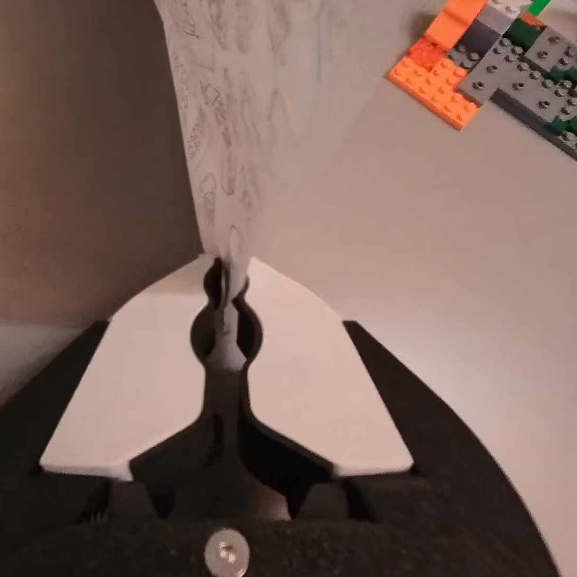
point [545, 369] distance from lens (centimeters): 18.8
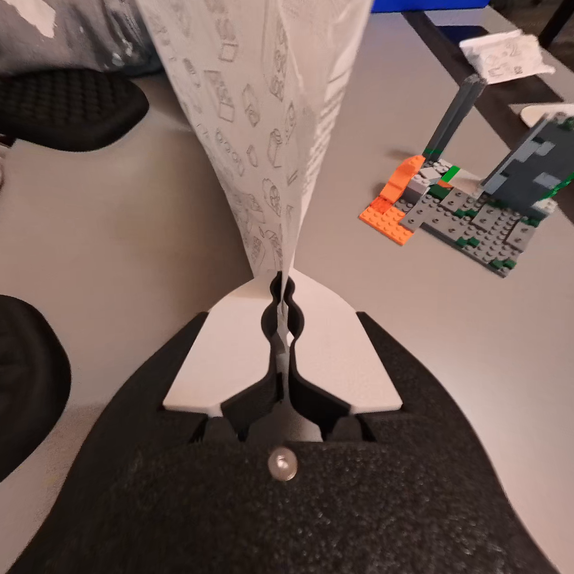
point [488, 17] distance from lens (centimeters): 48.7
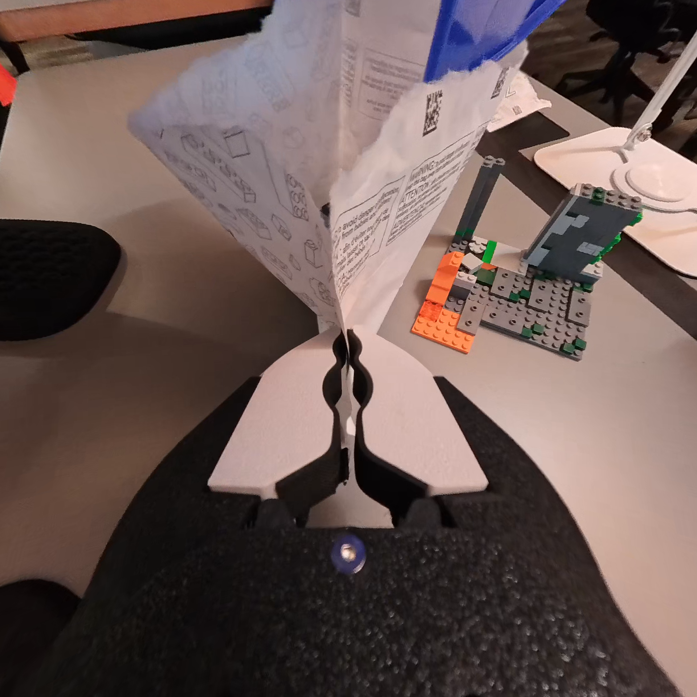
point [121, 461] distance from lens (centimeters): 19.8
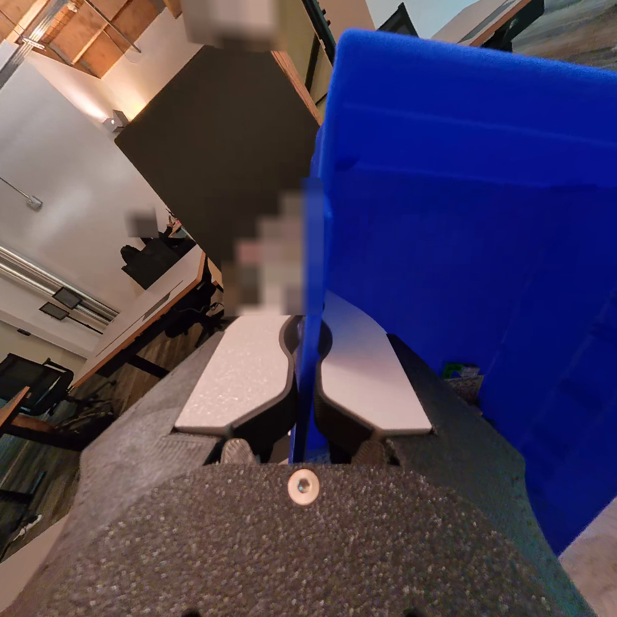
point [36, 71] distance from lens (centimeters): 295.6
